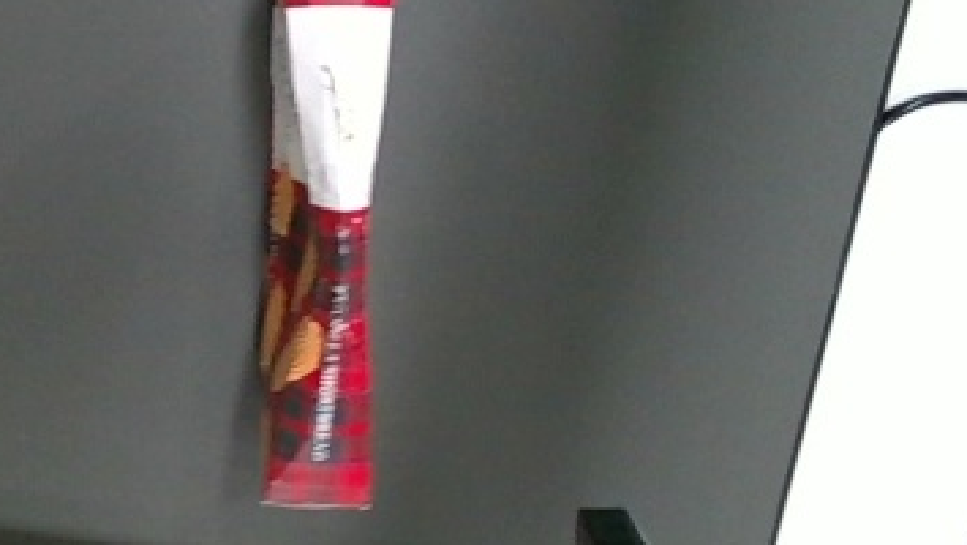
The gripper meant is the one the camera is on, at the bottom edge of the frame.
(1) Current distance from fingertips to the long thin box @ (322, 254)? Reply in plain English.
Solution: The long thin box is 22.9 cm away.
